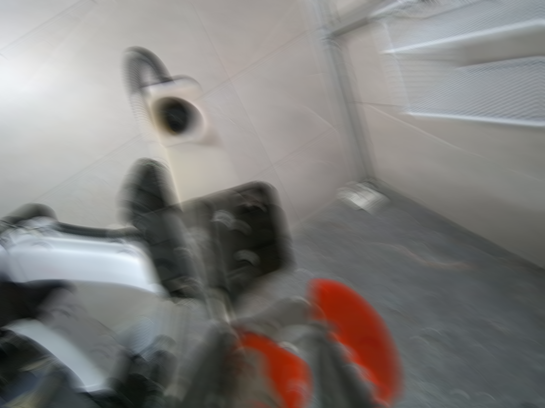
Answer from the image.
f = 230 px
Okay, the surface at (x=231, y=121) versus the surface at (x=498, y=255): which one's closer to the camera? The surface at (x=498, y=255)
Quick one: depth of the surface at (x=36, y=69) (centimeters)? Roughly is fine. 49 cm
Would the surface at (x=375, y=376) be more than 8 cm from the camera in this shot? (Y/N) Y
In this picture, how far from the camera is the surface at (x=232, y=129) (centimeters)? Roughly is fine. 64 cm
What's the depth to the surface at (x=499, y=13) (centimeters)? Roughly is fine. 21 cm
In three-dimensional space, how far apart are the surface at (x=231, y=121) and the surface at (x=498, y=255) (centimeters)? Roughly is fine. 63 cm
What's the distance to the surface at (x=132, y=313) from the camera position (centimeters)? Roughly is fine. 78 cm
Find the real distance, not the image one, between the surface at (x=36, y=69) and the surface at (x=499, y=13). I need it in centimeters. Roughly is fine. 77 cm
